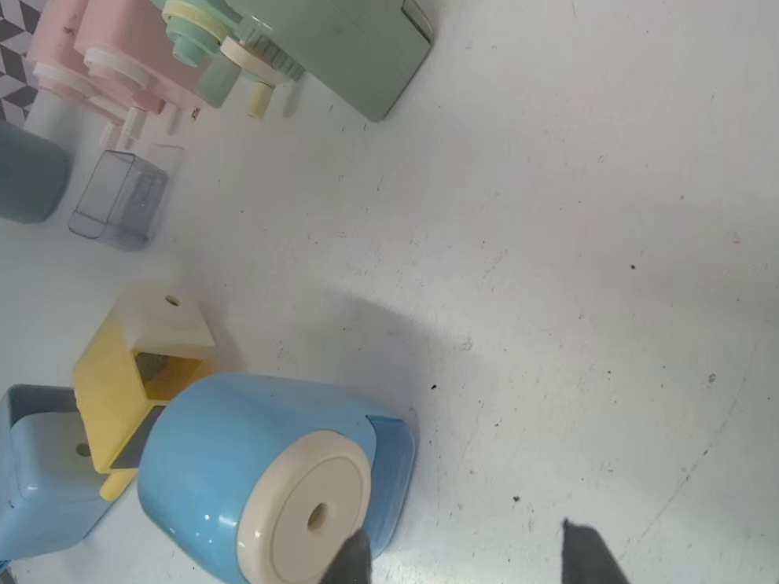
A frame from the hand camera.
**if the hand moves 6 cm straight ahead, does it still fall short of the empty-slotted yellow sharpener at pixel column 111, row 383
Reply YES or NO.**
YES

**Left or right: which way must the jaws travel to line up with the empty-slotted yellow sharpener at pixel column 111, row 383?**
From what I can see, left.

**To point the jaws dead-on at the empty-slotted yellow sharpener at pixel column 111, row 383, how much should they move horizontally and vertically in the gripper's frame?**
The gripper should go 15.7 cm to the left and 8.6 cm down.

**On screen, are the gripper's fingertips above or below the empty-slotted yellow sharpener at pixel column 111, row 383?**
In the image, the gripper's fingertips are below the empty-slotted yellow sharpener at pixel column 111, row 383.

